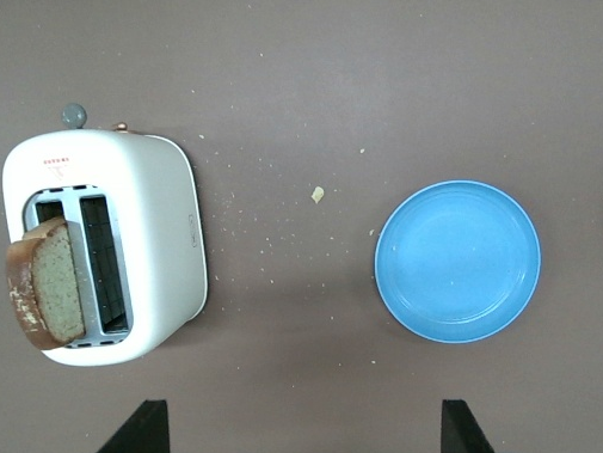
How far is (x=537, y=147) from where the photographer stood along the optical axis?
539mm

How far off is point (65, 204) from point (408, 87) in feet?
1.274

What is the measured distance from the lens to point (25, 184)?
16.96 inches

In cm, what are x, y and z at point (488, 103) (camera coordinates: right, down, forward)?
(22.4, -14.7, 53.9)

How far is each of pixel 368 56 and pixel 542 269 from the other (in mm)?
337

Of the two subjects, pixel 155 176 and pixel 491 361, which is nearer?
pixel 155 176

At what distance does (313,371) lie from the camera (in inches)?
23.49

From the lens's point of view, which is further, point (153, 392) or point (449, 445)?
point (153, 392)

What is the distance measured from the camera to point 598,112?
527 mm

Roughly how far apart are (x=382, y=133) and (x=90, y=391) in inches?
19.99

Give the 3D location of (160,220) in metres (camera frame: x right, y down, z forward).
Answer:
(-0.136, -0.006, 0.462)

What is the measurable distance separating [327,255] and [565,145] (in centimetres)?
31.8

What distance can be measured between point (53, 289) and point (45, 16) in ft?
1.186

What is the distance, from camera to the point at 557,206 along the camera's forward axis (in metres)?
0.544

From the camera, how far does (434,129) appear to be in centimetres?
54.8

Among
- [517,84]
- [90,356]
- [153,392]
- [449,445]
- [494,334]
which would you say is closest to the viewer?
[449,445]

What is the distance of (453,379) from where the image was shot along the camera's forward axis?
0.580 meters

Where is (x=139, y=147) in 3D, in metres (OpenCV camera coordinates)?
(-0.155, -0.076, 0.457)

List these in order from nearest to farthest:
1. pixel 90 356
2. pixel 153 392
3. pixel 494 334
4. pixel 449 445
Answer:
1. pixel 449 445
2. pixel 90 356
3. pixel 494 334
4. pixel 153 392

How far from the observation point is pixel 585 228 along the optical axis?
543 millimetres

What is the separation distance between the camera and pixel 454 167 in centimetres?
55.1

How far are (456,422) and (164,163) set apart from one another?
43.4 centimetres

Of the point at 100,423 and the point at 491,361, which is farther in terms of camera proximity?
the point at 100,423
